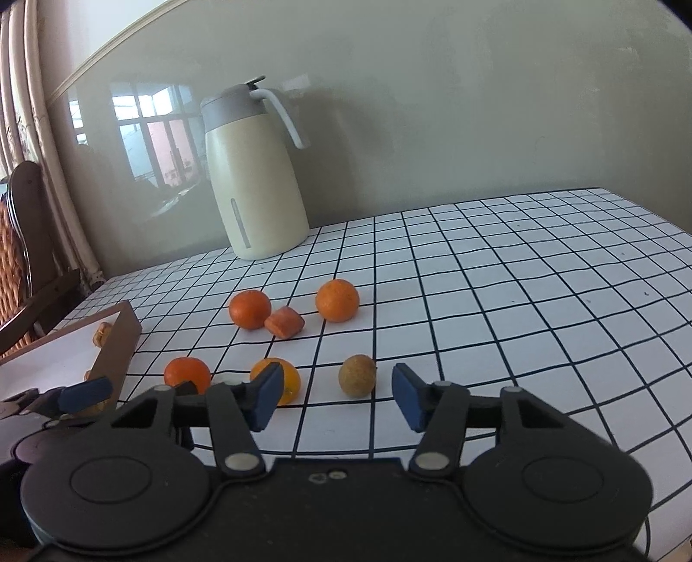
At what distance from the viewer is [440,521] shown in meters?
0.041

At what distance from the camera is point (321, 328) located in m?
0.290

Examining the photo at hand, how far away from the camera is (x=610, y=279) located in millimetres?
230

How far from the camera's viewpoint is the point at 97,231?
0.650 m

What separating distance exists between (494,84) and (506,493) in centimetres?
60.3

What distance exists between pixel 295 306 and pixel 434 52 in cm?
47.6

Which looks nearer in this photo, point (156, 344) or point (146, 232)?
point (156, 344)

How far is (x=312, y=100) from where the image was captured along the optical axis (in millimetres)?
483

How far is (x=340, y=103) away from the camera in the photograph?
0.482 m

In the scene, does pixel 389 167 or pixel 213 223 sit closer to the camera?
pixel 389 167

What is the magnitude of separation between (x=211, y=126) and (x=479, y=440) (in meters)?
0.492

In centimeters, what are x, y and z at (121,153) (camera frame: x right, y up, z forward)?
(-48.5, 31.2, 55.1)

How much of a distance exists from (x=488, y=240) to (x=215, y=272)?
404mm

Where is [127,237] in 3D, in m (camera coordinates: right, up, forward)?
(-0.508, 0.135, 0.648)

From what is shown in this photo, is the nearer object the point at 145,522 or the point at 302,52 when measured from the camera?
the point at 145,522

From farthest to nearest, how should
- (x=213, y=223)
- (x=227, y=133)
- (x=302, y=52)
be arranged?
(x=213, y=223), (x=302, y=52), (x=227, y=133)

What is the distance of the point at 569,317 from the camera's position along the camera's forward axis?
211 mm

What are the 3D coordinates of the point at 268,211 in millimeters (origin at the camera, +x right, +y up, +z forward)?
(-102, 119, 452)

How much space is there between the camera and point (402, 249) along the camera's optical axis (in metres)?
0.399

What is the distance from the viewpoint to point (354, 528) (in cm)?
4.1

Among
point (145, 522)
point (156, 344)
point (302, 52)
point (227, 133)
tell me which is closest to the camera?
point (145, 522)

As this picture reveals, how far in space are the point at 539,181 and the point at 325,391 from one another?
21.55 inches

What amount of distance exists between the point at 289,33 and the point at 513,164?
462 mm
